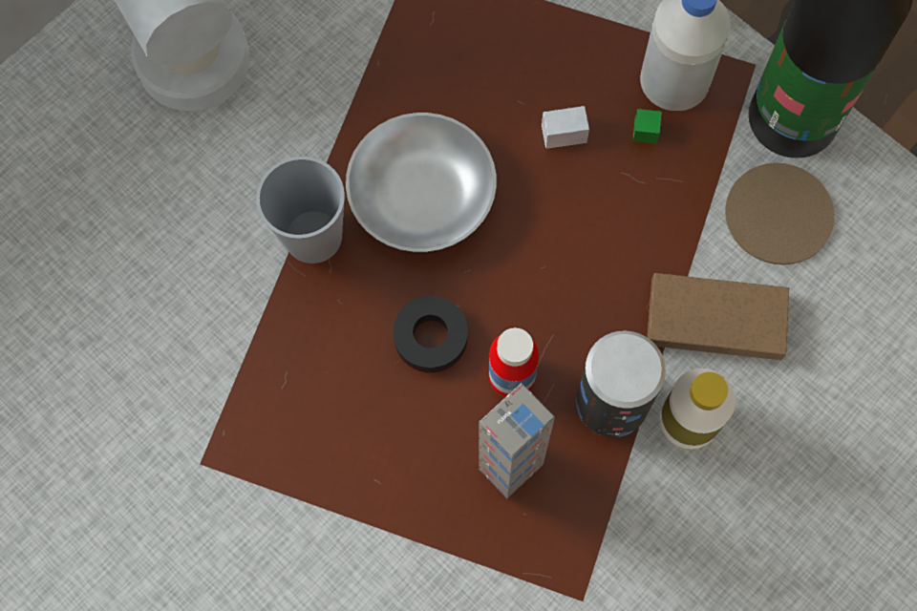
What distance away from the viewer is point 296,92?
131.4cm

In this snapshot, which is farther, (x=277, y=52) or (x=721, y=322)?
(x=277, y=52)

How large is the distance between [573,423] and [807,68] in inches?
14.64

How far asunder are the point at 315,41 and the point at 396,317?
309 mm

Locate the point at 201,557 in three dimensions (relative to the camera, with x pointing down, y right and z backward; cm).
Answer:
(22.2, -22.8, -117.5)

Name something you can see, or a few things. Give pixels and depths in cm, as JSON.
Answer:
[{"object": "bowl", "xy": [420, 181], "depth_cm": 127.7}, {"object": "box", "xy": [718, 316], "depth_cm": 121.5}]

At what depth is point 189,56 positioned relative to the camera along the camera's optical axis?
1.225 metres

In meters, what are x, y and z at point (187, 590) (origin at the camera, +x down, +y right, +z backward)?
(0.250, -0.238, -1.167)

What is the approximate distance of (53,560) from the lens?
117.6cm

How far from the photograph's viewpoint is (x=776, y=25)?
2.047 meters

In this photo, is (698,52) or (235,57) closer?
(698,52)

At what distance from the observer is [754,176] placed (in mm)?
1275

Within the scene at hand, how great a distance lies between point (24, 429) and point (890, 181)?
846 millimetres

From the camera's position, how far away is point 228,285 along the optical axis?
125.3 centimetres

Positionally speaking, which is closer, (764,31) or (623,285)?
(623,285)

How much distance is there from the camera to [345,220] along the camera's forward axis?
127.1 cm

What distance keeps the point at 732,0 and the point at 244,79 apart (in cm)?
101.2

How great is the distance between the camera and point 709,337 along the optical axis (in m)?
1.209
